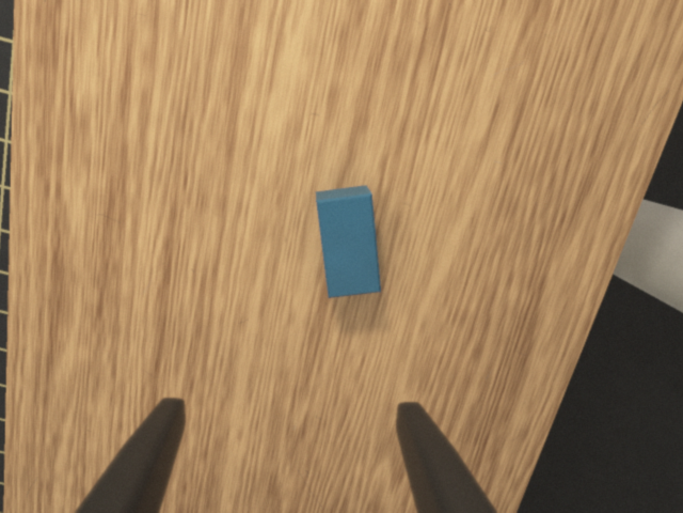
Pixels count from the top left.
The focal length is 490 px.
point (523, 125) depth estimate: 30 cm.
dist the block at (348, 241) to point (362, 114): 8 cm.
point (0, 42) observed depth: 27 cm.
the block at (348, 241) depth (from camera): 28 cm.
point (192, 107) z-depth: 29 cm.
